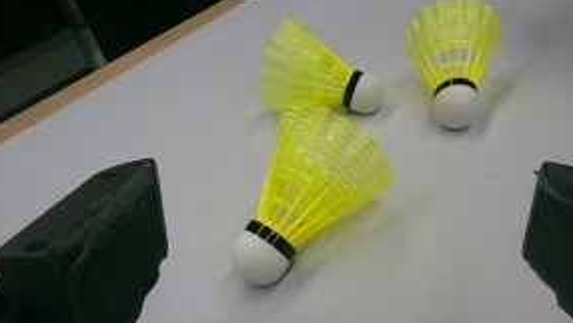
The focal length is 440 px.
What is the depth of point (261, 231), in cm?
19.3
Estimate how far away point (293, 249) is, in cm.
19.8
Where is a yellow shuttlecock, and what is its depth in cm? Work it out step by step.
Pixel: (453, 29)
Opposite edges: (408, 47), (483, 68)
Apparent span = √((483 - 408)² + (68 - 47)²) = 78 px
Physical span ≈ 5.2 cm
Distance = focal length × physical span / apparent span = 440 × 5.2 / 78 = 29.3 cm
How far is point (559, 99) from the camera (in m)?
0.280
